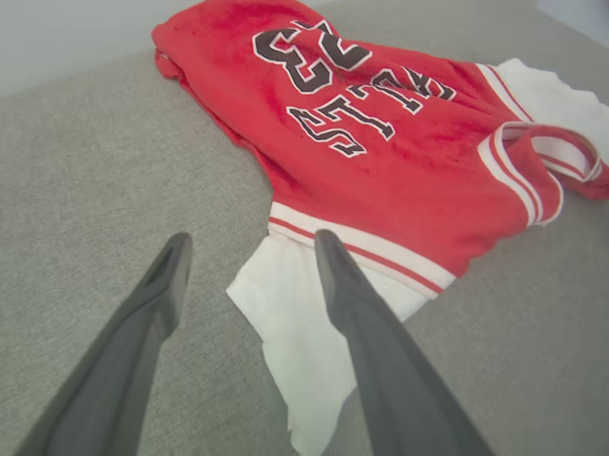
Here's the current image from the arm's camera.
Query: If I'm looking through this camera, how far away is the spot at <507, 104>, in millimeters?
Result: 287 mm
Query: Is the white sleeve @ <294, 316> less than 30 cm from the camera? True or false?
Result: true
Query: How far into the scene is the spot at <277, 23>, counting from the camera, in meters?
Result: 0.291 m
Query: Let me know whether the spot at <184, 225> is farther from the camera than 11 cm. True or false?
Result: true
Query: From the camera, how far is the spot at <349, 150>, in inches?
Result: 9.2 in
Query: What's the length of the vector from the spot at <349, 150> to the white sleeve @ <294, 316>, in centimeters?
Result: 12.9 cm
